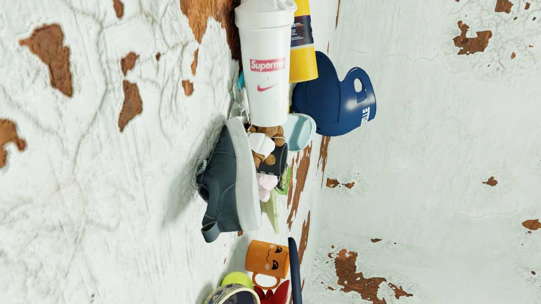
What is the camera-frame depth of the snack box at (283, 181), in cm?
116.0
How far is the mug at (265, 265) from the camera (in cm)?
94.8
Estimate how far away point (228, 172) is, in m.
0.528
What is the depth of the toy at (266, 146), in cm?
74.7
